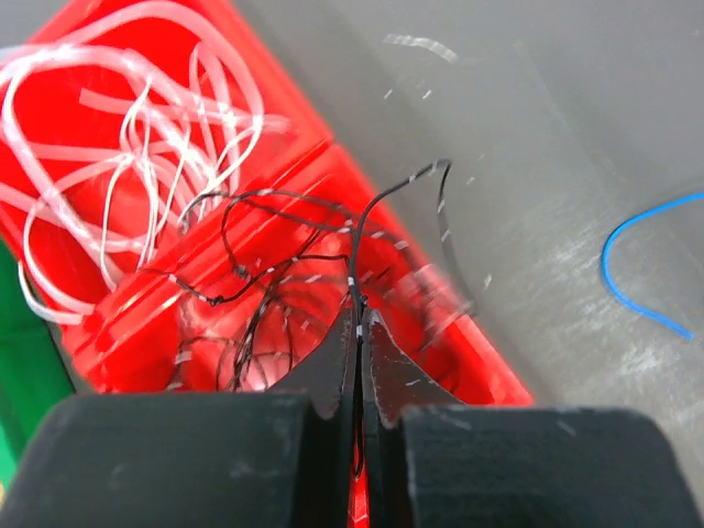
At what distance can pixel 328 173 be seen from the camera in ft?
0.529

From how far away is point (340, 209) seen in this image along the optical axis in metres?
0.167

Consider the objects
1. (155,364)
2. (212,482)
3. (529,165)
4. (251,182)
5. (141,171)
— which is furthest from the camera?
(141,171)

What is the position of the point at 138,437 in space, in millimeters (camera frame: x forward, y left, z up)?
(32, 17, -13)

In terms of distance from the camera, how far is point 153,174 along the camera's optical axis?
25.3 centimetres

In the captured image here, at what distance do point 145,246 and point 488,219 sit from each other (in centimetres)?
19.5

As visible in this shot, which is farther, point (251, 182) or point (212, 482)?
point (251, 182)

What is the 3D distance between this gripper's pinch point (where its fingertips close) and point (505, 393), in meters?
0.057

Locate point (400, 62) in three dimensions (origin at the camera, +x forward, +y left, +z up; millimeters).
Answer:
(235, -24, 111)

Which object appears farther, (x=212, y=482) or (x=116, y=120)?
(x=116, y=120)

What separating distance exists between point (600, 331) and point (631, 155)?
9.1 cm

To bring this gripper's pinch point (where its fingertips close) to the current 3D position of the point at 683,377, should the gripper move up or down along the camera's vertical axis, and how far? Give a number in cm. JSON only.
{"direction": "down", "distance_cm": 3.7}

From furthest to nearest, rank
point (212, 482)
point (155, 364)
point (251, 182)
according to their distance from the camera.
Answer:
point (155, 364) → point (251, 182) → point (212, 482)

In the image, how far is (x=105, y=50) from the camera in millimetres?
189

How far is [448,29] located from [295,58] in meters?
0.086

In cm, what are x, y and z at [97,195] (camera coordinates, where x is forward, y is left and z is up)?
(25.9, 15.8, 4.2)

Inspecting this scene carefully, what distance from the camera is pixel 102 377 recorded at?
18.2 centimetres

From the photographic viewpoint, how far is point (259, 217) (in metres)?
0.166

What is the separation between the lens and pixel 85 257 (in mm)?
244

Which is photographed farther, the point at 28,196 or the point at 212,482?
the point at 28,196

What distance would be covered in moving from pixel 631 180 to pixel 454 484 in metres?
0.236

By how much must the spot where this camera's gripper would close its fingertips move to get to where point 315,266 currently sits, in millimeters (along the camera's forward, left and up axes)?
(57, 21, 18)

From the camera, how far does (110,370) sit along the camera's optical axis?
182 millimetres

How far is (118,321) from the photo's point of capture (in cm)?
17.4

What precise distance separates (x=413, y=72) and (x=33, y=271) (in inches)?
8.82

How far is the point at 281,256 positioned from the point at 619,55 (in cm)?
19.9

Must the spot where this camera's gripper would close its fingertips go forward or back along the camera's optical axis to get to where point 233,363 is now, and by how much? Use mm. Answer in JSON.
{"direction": "forward", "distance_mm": 64}
